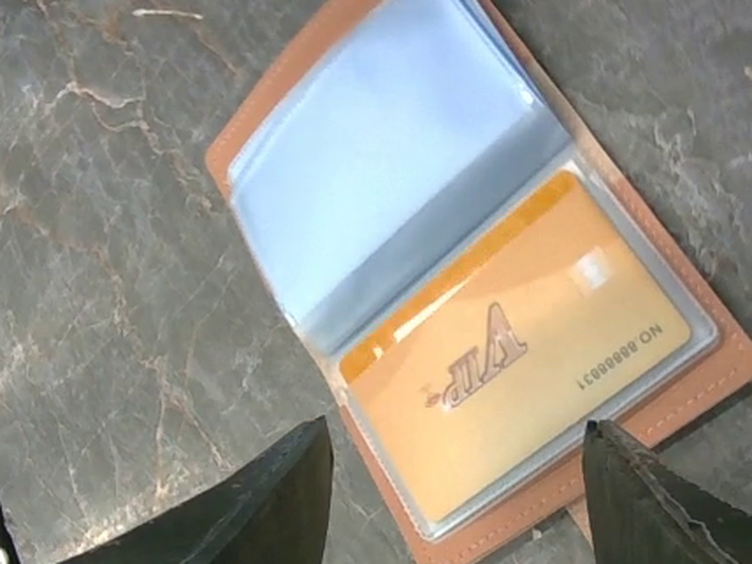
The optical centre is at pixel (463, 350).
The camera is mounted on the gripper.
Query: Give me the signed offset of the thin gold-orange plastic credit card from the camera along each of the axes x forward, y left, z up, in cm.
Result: (19.2, -2.0, 0.7)
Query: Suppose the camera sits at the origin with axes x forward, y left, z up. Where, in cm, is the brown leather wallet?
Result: (17.7, -6.1, -0.4)
